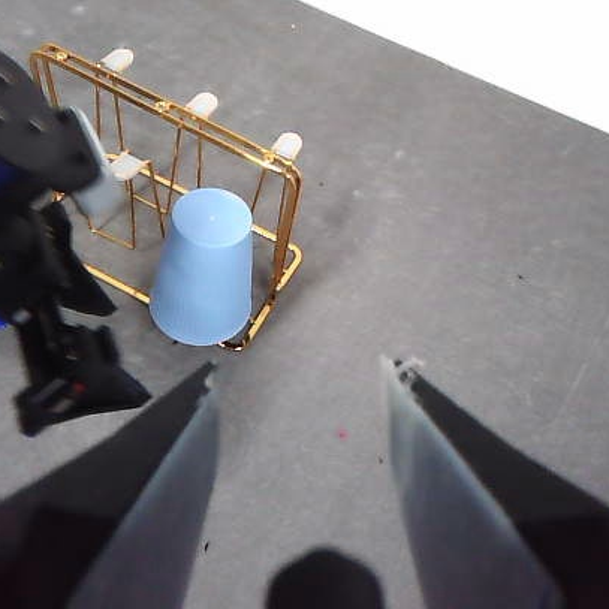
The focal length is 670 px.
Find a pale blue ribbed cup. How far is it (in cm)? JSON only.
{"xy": [202, 280], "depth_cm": 47.0}
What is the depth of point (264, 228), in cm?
65.3
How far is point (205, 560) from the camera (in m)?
0.472
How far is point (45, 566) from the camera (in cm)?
5.6
